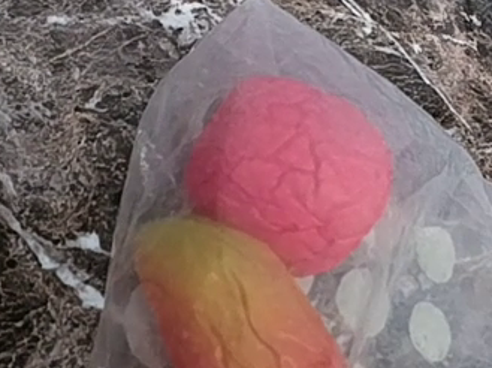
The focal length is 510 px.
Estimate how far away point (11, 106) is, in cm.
16.1
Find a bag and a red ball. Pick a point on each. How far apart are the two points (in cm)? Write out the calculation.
Bag: pixel (353, 335), depth ≈ 21.4 cm
Red ball: pixel (290, 163), depth ≈ 15.8 cm
Offset across the image ≈ 6.8 cm
Depth offset = 21.4 − 15.8 = 5.6 cm
Total distance = √(offset across the image² + depth offset²) = √(6.8² + 5.6²) = 8.8 cm
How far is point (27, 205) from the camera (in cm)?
15.7
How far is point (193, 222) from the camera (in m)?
0.15
